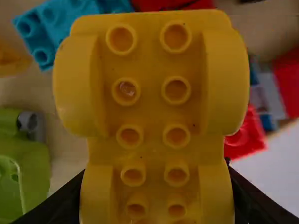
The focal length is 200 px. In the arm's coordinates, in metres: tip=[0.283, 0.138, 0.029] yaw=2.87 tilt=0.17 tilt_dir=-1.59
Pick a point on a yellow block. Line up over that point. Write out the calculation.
Yellow block: pixel (151, 109)
Going straight down, the gripper lands at: (156, 176)
Gap right in the image: about 0.000 m
Gap up in the image: about 0.038 m
Image right, in the arm's axes = (cos(yaw), sin(yaw)) = (cos(2.87), sin(2.87)) = (-0.963, 0.268)
Image up, in the arm's axes = (-sin(yaw), cos(yaw)) = (-0.268, -0.963)
Move = gap right * image right + gap up * image up = 0.000 * (-0.963, 0.268) + 0.038 * (-0.268, -0.963) = (-0.010, -0.037) m
Target = tip + move = (0.283, 0.138) + (-0.010, -0.037) = (0.273, 0.101) m
Distance to move = sqrt((-0.010)^2 + (-0.037)^2) = 0.038 m
Already lined up (within 0.02 m)? 0.038 >= 0.02, so no
